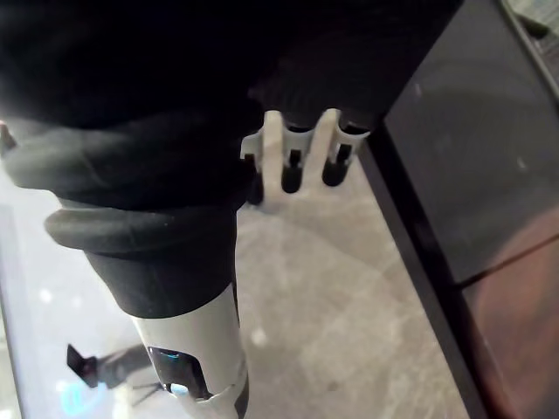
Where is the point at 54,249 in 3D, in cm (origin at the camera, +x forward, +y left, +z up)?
(55.9, 46.2, -6.4)

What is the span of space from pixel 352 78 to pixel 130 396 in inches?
25.05

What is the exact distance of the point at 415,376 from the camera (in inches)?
7.88

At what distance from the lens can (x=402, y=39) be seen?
5.8 cm

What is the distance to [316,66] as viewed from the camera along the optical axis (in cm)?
5.8

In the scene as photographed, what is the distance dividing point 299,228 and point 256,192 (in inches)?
2.03

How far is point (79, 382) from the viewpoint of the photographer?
504 millimetres

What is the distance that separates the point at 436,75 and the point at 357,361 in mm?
371

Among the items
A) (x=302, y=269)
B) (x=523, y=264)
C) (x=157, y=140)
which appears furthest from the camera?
(x=523, y=264)

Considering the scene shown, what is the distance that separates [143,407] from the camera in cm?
49.9

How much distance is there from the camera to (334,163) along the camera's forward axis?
0.186 meters

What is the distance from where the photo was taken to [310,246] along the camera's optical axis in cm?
19.0

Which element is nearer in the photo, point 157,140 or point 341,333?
point 157,140

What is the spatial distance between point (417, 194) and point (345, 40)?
258 millimetres

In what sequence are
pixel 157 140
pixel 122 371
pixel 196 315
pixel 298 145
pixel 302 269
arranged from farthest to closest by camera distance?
pixel 122 371
pixel 302 269
pixel 298 145
pixel 196 315
pixel 157 140

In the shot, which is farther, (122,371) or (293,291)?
(122,371)

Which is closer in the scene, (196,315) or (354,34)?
(354,34)

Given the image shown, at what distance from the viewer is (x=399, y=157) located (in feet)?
0.925

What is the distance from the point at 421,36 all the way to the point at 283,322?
165 millimetres

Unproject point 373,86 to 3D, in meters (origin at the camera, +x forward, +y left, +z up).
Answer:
(0.073, -0.028, 0.036)

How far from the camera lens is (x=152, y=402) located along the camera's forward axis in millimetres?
511

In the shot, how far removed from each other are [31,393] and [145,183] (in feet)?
2.254

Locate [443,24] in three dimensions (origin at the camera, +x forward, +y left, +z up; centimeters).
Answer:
(6.4, -4.1, 4.7)
